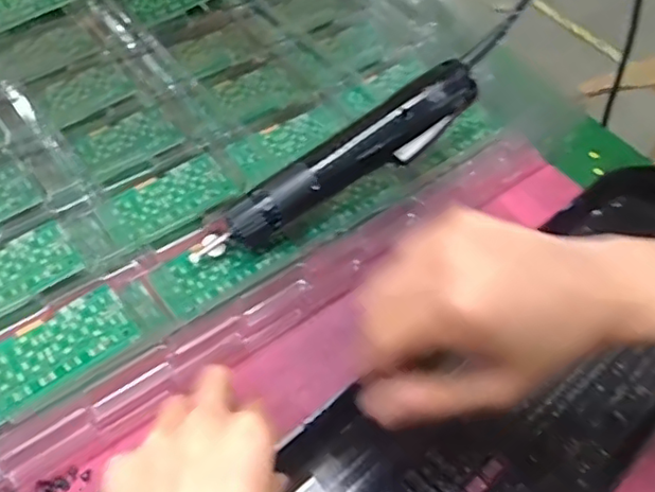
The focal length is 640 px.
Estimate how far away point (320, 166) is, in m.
0.413
